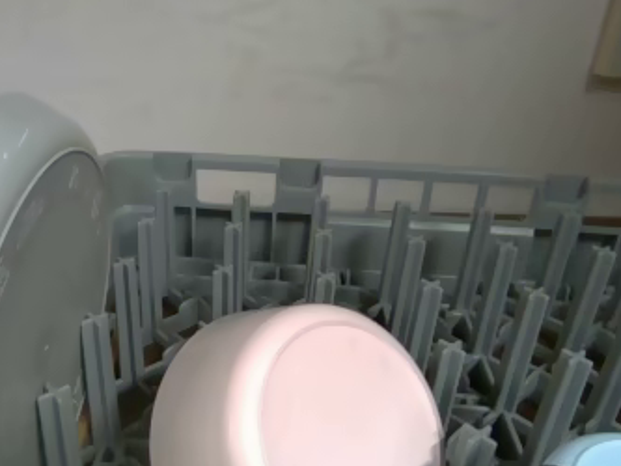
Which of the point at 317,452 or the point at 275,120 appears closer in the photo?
the point at 317,452

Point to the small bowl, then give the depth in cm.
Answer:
(303, 433), 21.9 cm

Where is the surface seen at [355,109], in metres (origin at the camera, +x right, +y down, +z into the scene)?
(0.042, -0.124, 0.635)

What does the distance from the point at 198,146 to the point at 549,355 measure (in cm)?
38.1

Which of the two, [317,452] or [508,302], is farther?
[508,302]

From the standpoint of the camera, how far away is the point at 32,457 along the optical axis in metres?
0.225

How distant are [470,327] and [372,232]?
10.1 cm

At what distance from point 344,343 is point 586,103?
531 mm

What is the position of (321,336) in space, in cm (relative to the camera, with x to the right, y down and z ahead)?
(0.4, 4.2, 24.7)

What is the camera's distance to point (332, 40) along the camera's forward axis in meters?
0.603

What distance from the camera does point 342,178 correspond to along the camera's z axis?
0.490m

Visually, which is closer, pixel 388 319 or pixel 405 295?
pixel 405 295

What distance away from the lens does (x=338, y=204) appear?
50.5cm

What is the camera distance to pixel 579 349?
422mm

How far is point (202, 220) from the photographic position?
48.7 centimetres

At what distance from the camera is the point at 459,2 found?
23.99 inches

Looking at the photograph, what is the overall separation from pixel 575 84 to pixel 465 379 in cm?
39.8

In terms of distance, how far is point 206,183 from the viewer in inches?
19.34
